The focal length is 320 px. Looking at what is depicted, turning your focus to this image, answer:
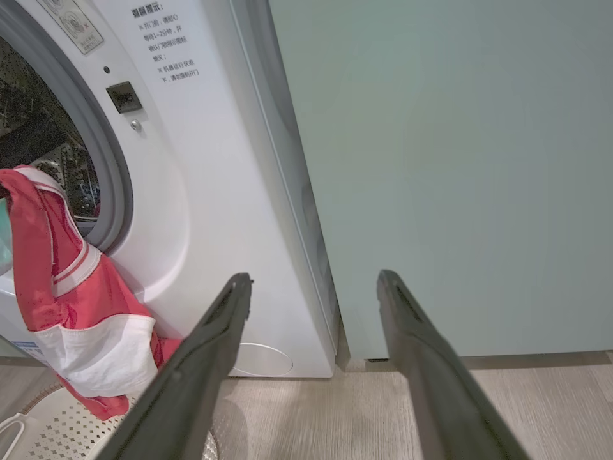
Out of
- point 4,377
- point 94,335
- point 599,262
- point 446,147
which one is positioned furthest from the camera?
point 4,377

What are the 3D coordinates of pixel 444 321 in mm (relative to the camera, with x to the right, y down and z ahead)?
(170, 114, 378)

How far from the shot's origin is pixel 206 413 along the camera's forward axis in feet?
0.220

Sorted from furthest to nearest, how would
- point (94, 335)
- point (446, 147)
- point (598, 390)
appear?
1. point (598, 390)
2. point (94, 335)
3. point (446, 147)

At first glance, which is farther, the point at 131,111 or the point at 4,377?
the point at 4,377

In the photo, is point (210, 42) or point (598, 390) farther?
point (598, 390)

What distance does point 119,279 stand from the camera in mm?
383

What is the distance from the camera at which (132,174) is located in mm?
302

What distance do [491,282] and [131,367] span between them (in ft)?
1.441

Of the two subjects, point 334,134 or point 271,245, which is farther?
point 271,245

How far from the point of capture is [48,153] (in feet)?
1.844

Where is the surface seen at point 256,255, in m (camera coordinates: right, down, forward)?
(-0.053, 0.027, 0.328)

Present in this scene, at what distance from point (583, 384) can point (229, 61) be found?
2.040 ft

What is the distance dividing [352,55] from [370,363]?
487 mm

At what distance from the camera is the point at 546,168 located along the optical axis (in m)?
0.240

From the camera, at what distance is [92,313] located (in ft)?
1.165

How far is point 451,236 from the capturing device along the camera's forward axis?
0.961 ft

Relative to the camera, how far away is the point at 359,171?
25.9cm

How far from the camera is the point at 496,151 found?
235mm

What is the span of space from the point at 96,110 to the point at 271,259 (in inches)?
8.18

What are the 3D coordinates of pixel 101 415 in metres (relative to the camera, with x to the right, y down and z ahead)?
(-0.290, 0.263, 0.429)

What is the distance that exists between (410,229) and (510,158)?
9.9cm

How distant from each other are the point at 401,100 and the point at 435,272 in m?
0.187
